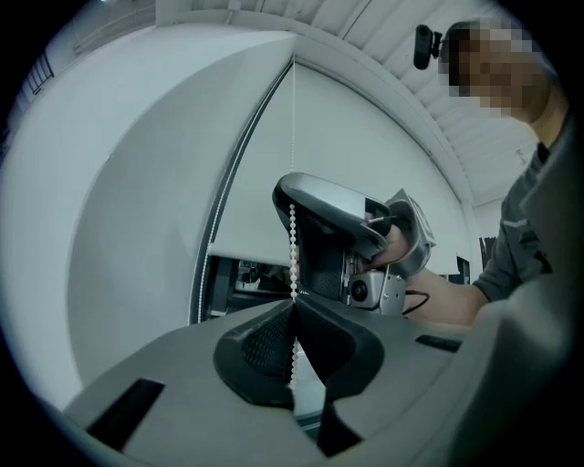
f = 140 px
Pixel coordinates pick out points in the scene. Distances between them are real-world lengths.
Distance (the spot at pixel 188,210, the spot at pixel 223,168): 11.7 cm
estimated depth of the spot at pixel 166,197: 20.9 cm
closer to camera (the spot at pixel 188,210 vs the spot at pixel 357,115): the spot at pixel 188,210
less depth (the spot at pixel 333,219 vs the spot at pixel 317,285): the spot at pixel 333,219
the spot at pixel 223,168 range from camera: 26.7 cm
